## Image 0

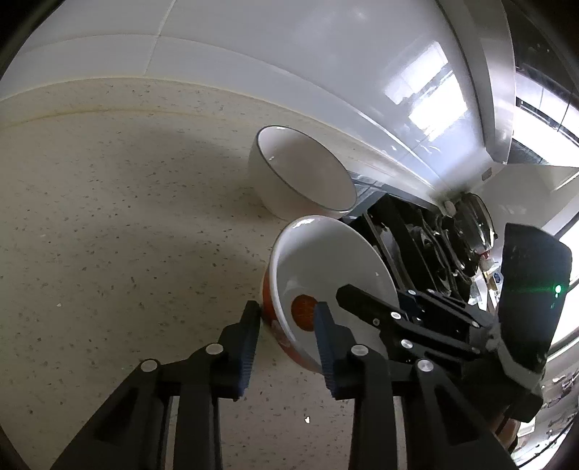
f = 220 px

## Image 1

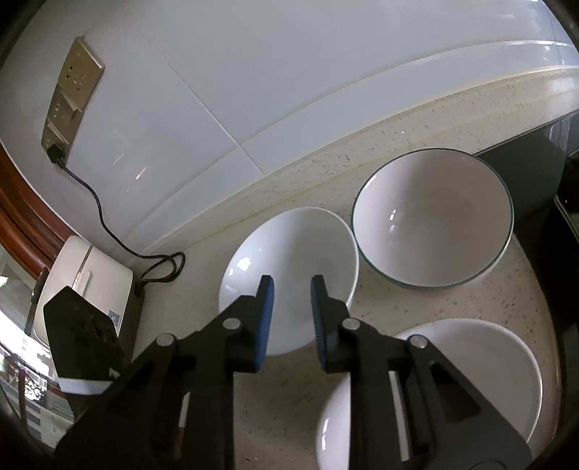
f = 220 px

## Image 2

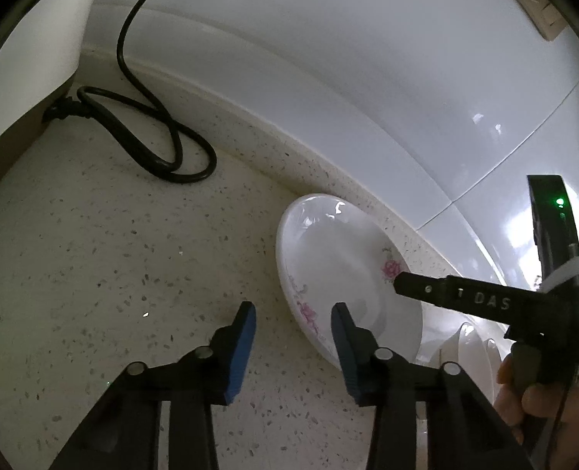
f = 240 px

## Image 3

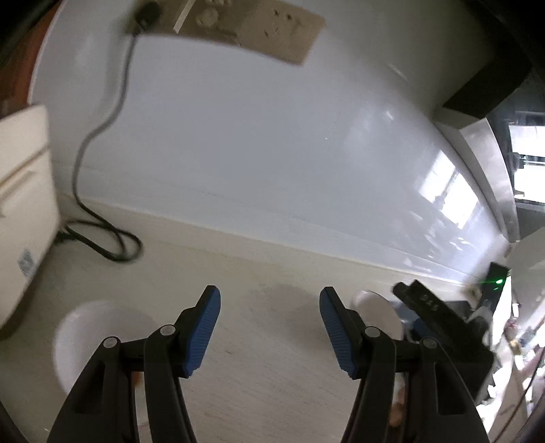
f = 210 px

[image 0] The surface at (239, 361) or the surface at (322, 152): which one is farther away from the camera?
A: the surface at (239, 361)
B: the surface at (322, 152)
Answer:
B
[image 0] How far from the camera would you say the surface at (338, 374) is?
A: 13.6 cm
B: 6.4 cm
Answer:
B
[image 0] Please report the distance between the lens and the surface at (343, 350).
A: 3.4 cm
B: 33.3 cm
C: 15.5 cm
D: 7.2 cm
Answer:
D
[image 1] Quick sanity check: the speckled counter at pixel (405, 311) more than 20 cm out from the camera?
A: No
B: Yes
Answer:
A
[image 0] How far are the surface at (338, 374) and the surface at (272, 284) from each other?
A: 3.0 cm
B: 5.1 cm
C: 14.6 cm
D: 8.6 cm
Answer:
B
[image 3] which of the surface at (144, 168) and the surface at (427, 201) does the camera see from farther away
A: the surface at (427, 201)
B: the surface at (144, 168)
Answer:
A
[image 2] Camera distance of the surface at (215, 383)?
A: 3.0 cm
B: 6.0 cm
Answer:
B
